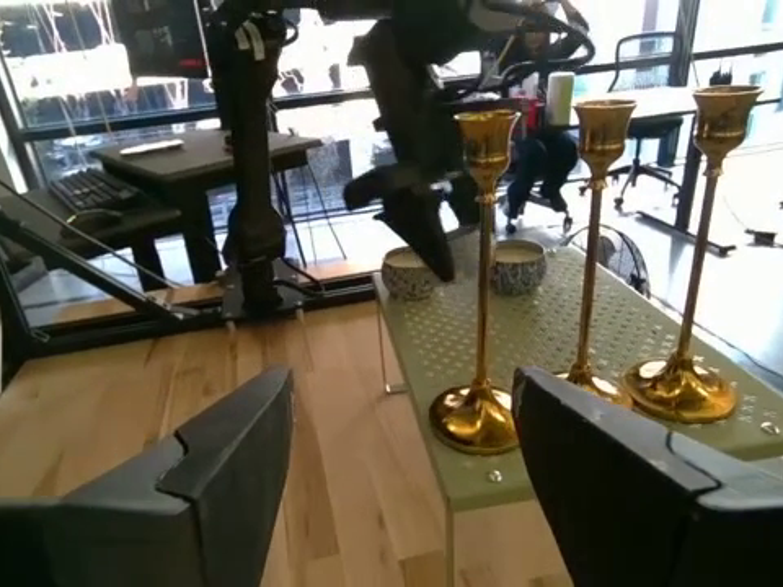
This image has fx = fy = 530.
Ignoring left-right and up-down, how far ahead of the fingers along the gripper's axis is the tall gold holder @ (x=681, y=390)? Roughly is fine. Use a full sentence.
Along where the gripper points, the separation between its tips and the tall gold holder @ (x=681, y=390) is 20 cm.
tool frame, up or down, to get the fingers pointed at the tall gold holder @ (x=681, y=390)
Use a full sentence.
For pointing at the tall gold holder @ (x=681, y=390), the required vertical shift in the end effector's frame is down.
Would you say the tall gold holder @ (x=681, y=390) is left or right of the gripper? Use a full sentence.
The tall gold holder @ (x=681, y=390) is positioned to the gripper's right.
